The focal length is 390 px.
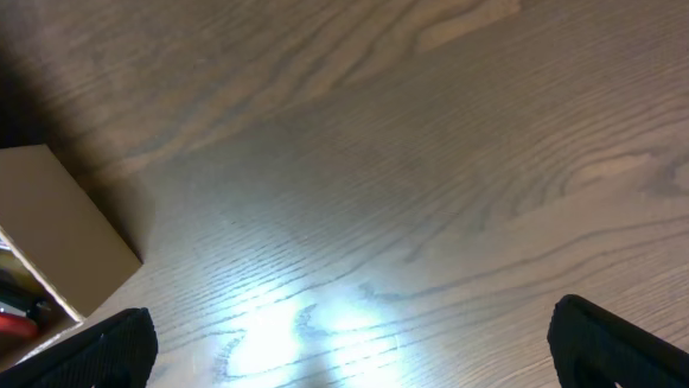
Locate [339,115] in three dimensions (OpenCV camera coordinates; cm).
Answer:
(-0.4, -7.0, 34.4)

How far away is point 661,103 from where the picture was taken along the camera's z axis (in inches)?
14.55

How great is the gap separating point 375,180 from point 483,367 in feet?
0.780

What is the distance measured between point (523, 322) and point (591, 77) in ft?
0.822

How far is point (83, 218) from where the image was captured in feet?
1.037

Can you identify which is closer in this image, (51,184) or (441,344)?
(51,184)

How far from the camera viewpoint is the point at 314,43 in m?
0.330

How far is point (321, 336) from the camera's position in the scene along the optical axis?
0.386 meters

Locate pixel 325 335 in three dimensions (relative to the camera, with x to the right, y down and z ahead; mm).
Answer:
(-19, 142, 386)

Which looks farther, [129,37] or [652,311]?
[652,311]

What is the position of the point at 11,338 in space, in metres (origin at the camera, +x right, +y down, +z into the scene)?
(-0.281, 0.122, 0.318)

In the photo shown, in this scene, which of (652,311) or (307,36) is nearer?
(307,36)

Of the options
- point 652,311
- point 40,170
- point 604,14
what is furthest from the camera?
point 652,311

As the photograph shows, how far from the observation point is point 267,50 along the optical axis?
0.327m

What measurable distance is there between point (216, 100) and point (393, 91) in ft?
0.508

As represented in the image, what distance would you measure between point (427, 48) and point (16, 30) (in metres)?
0.341

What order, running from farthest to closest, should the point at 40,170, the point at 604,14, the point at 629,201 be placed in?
the point at 629,201, the point at 604,14, the point at 40,170

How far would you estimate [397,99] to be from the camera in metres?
0.346

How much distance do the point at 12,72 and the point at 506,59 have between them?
42.3 cm

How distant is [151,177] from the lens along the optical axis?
340 millimetres

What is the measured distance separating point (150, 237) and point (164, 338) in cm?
29.9

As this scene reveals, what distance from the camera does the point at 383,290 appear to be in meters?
0.382

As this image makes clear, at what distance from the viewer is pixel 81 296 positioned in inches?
10.53
